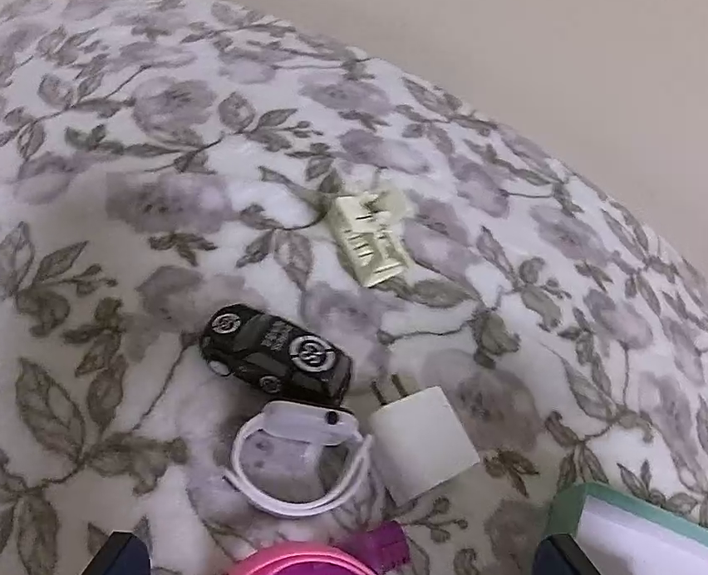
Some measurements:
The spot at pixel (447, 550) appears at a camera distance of 21.3 cm.
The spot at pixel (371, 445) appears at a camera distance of 21.7 cm.
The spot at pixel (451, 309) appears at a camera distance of 29.4 cm.
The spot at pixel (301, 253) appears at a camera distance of 28.8 cm.
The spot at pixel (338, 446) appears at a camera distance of 22.9 cm.
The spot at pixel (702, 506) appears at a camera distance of 27.4 cm.
